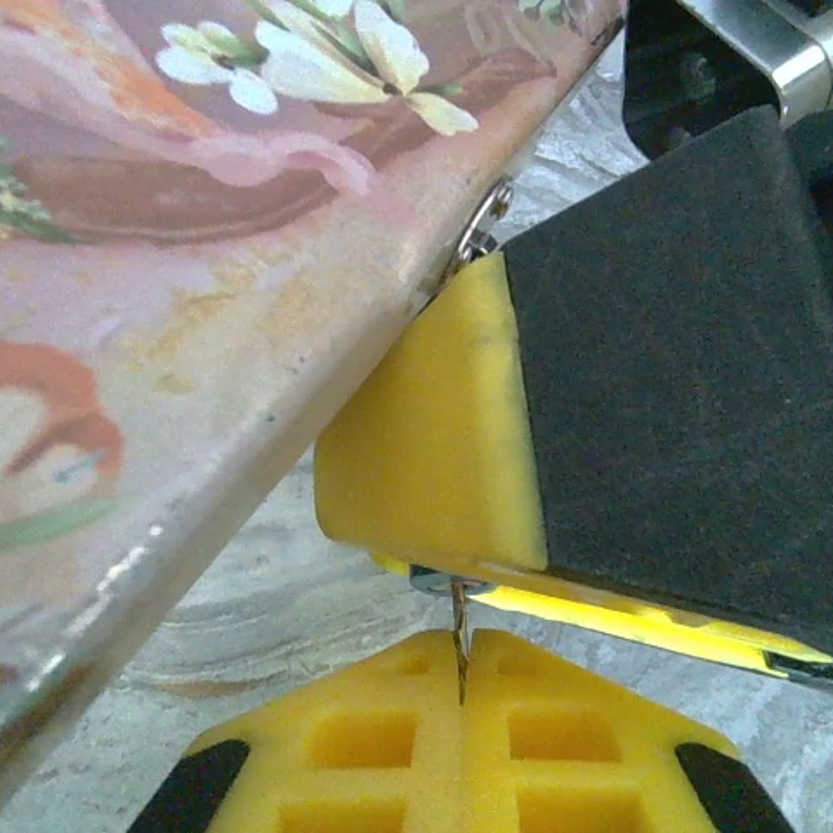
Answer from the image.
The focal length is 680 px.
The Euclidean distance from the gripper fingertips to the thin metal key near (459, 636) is 0.3 in.
